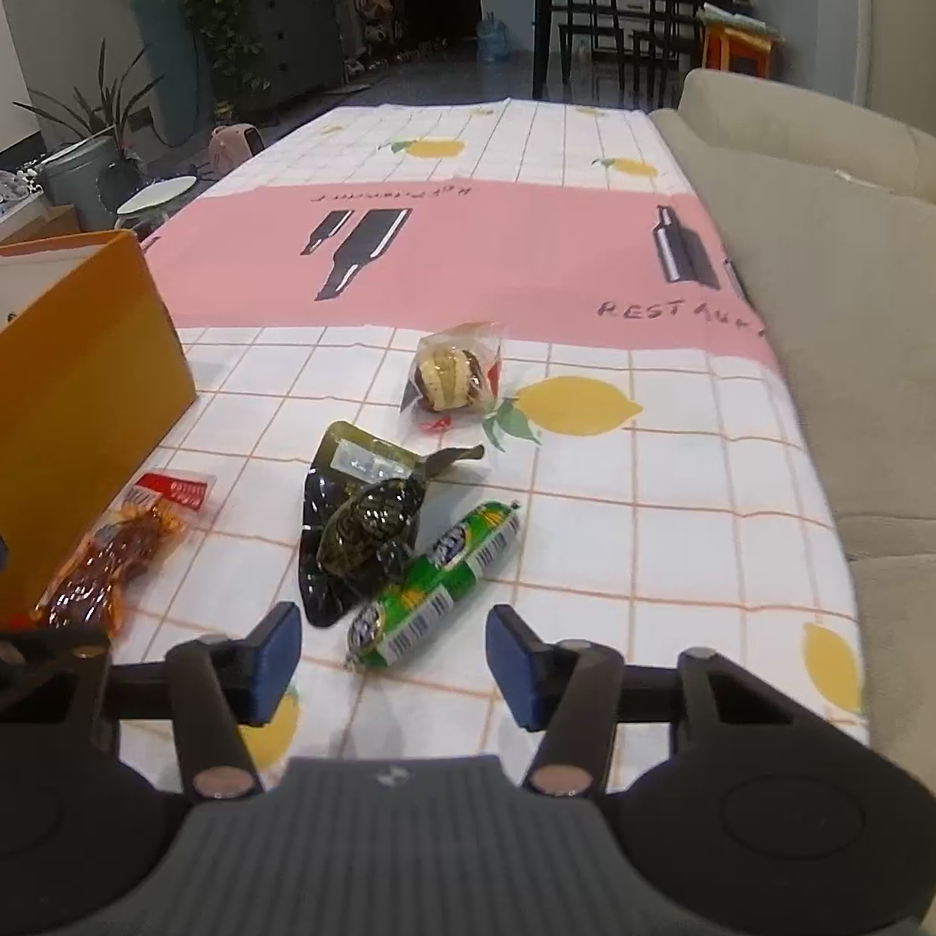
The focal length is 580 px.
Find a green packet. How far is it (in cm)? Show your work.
Pixel: (409, 608)
Opposite edges: (412, 561), (454, 605)
Apparent size = sqrt((454 - 412)^2 + (605 - 561)^2) = 61 px
Actual size: about 2.2 cm
Depth = focal length * actual size / apparent size = 580 * 2.2 / 61 = 20.9 cm
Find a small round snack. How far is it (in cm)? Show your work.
Pixel: (448, 379)
Opposite edges: (414, 383), (482, 370)
Apparent size = sqrt((482 - 414)^2 + (383 - 370)^2) = 69 px
Actual size: about 3.3 cm
Depth = focal length * actual size / apparent size = 580 * 3.3 / 69 = 27.7 cm
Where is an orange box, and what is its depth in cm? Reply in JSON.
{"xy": [8, 397], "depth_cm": 20.5}
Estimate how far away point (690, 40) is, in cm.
211.1
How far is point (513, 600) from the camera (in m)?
0.216
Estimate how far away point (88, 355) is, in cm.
24.3
